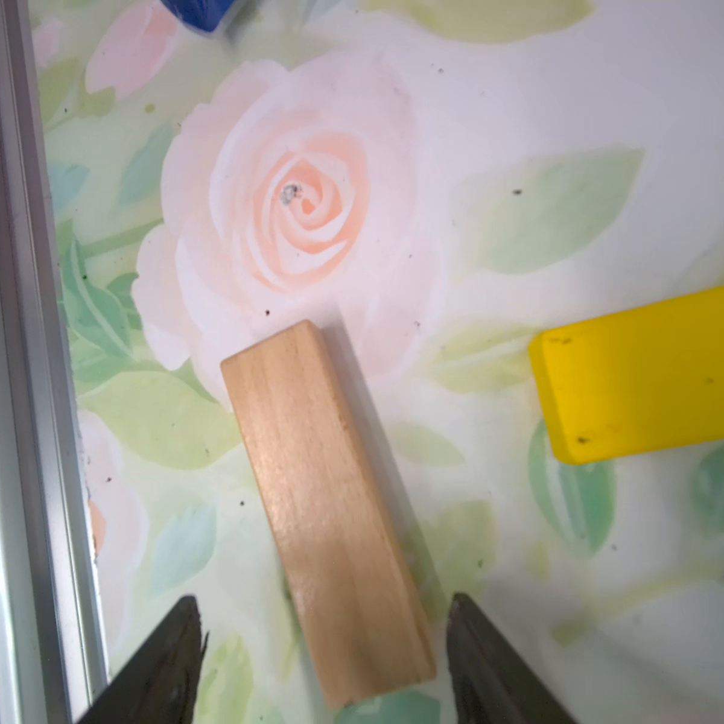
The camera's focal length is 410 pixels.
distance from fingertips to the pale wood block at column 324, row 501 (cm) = 2
